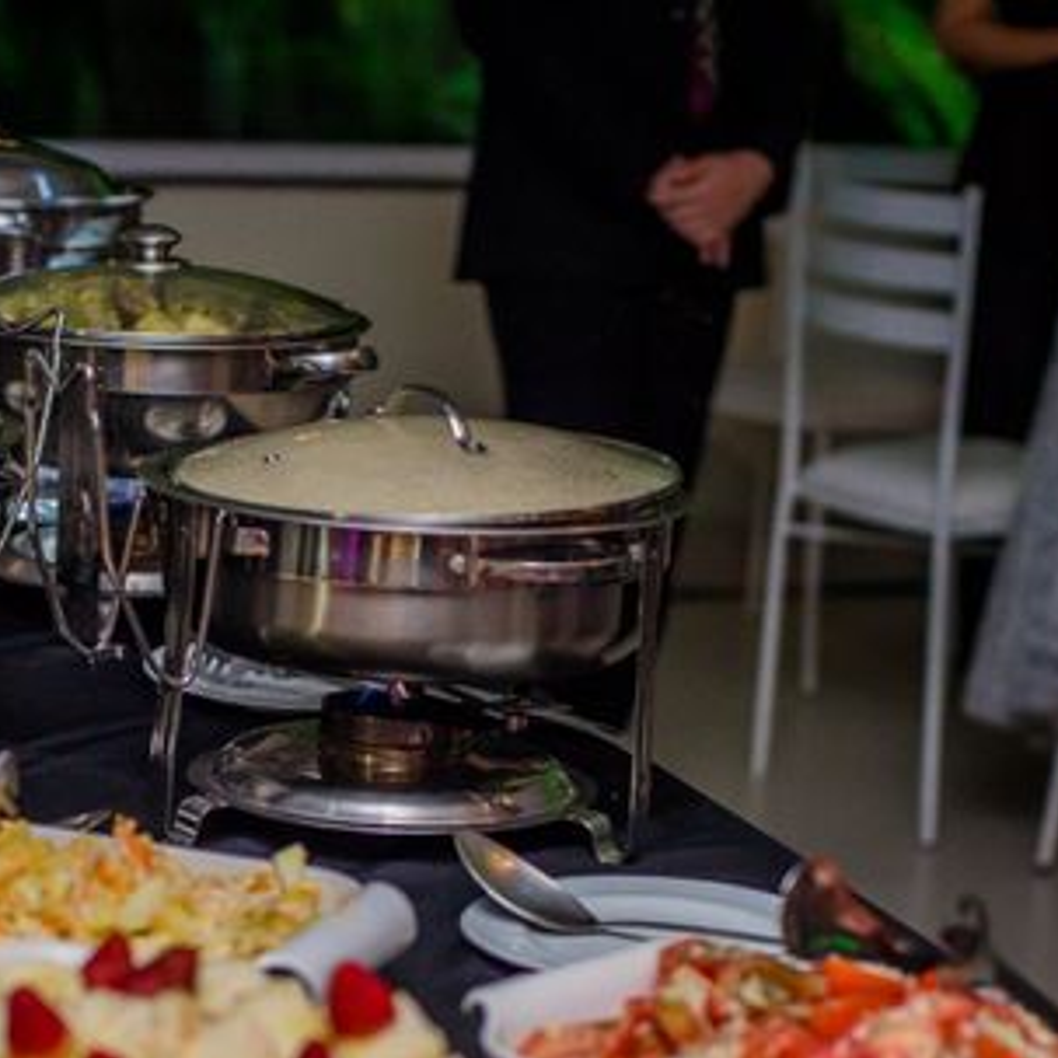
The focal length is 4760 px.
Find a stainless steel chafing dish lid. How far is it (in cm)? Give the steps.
Position in the image: (431, 480)
Endpoints: (151, 473), (682, 487)
Apparent span = sqrt((682 - 151)^2 + (487 - 473)^2) = 531 px
Real span ≈ 29.0 cm
Distance from the camera = focal length * real span / apparent span = 4760 * 29.0 / 531 = 260.0 cm
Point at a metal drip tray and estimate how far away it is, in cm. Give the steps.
Position in the image: (385, 808)
Endpoints: (190, 780), (591, 797)
Apparent span = sqrt((591 - 190)^2 + (797 - 780)^2) = 401 px
Real span ≈ 22.4 cm
Distance from the camera = focal length * real span / apparent span = 4760 * 22.4 / 401 = 265.9 cm
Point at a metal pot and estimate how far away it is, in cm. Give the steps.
Position in the image: (417, 546)
Endpoints: (165, 546), (668, 553)
Apparent span = sqrt((668 - 165)^2 + (553 - 546)^2) = 503 px
Real span ≈ 27.1 cm
Distance from the camera = focal length * real span / apparent span = 4760 * 27.1 / 503 = 256.5 cm
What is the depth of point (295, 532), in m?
2.549
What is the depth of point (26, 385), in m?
3.051
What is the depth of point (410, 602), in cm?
254.0
